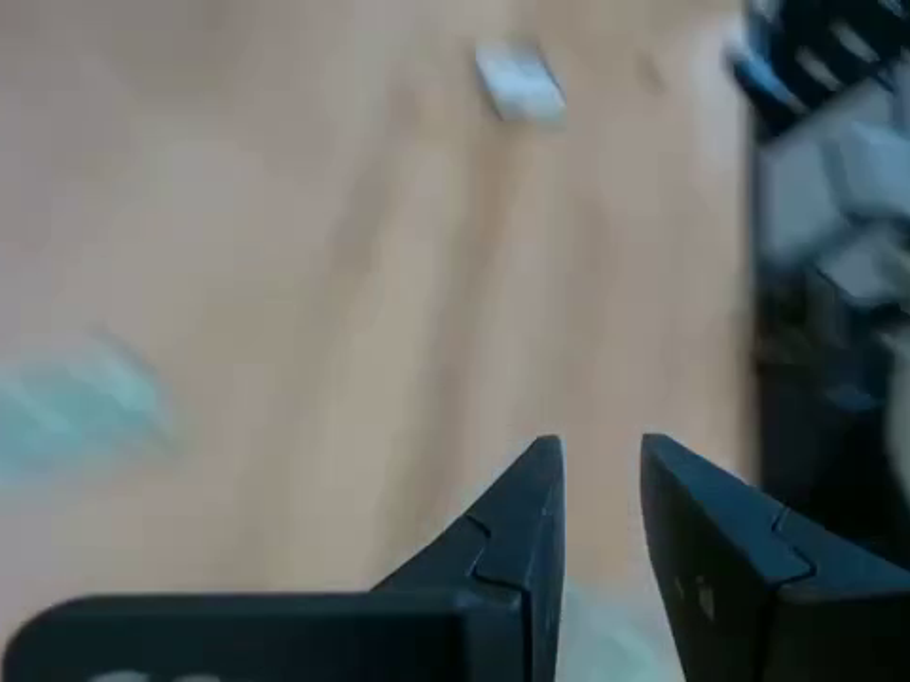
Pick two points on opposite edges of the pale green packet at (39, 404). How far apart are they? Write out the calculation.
Physical size: about 3.7 cm
Endpoints: (28, 363), (58, 474)
Apparent size = sqrt((58 - 28)^2 + (474 - 363)^2) = 115 px
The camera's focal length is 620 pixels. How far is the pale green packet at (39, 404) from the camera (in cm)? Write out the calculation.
Depth = focal length * physical size / apparent size = 620 * 3.7 / 115 = 19.9 cm
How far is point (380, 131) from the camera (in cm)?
28.4
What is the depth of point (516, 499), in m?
0.08
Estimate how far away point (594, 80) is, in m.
0.37
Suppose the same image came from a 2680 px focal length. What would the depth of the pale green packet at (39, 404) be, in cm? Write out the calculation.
Depth = focal length * physical size / apparent size = 2680 * 3.7 / 115 = 86.2 cm
